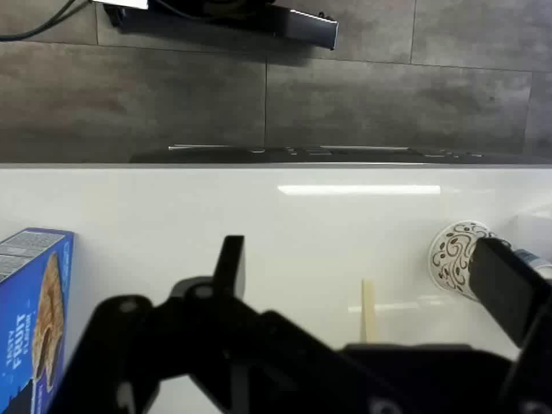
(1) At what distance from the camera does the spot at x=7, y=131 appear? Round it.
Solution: 1.08 metres
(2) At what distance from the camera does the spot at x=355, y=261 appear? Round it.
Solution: 0.45 metres
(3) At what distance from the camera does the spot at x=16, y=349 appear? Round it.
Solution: 0.29 metres
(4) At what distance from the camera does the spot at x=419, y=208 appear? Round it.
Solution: 0.46 metres
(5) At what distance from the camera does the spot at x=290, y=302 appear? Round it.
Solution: 0.45 metres
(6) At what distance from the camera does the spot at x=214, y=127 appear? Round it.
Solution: 1.19 metres
